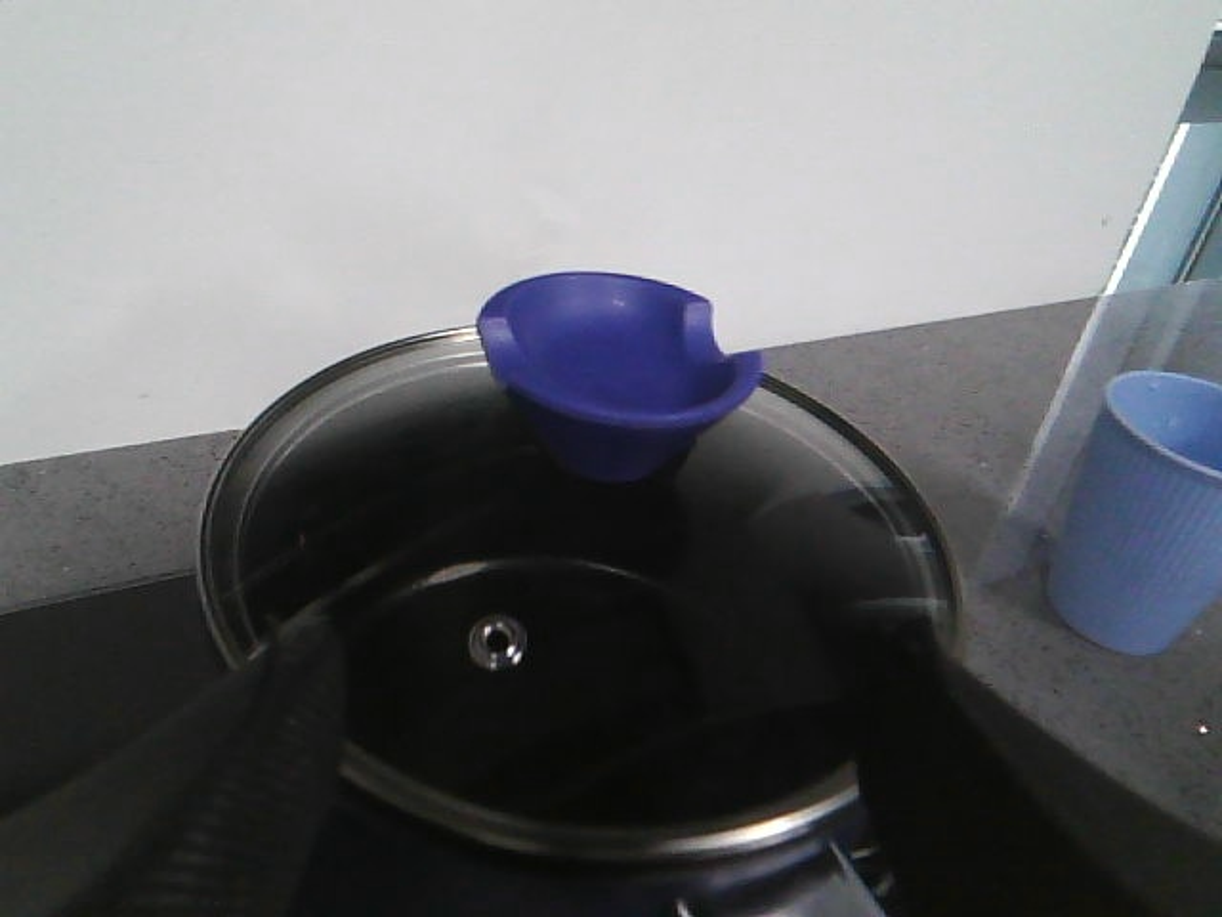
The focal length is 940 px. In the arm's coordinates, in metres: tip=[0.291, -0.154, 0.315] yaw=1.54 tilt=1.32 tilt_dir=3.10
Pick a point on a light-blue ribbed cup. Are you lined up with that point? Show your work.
Light-blue ribbed cup: pixel (1135, 572)
Going straight down, the gripper lands at: (577, 880)
Offset right in the picture ~ 0.232 m
Offset up in the picture ~ 0.206 m
Picture right, in the arm's axes = (cos(yaw), sin(yaw)) = (cos(1.54), sin(1.54)) = (0.031, 1.000)
Picture up, in the arm's axes = (-sin(yaw), cos(yaw)) = (-1.000, 0.031)
Move = offset right * picture right + offset up * picture up = 0.232 * (0.031, 1.000) + 0.206 * (-1.000, 0.031) = (-0.199, 0.238) m
Target = tip + move = (0.291, -0.154) + (-0.199, 0.238) = (0.092, 0.084) m
Distance to move = sqrt((-0.199)**2 + 0.238**2) = 0.310 m
Lined up (within 0.02 m)? 0.310 >= 0.02, so no
